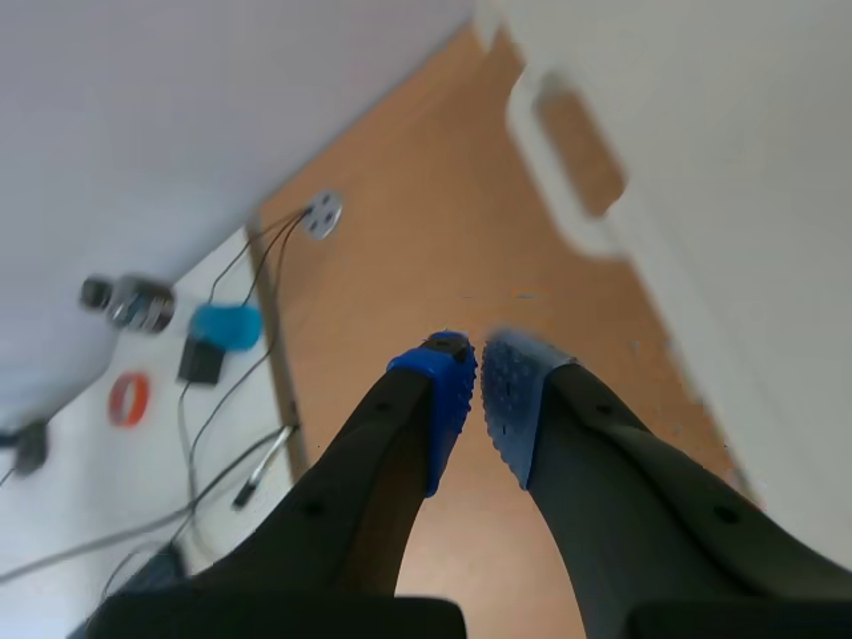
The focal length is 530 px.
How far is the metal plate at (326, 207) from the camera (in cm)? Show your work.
Real size ~ 6.9 cm
Opposite edges: (313, 237), (332, 191)
Size in pixels = sqrt((332 - 313)**2 + (237 - 191)**2) = 50 px
Depth = focal length * real size / size in pixels = 530 * 6.9 / 50 = 73.1 cm
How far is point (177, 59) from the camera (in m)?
0.599
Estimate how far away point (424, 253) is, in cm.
62.3
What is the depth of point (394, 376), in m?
0.102
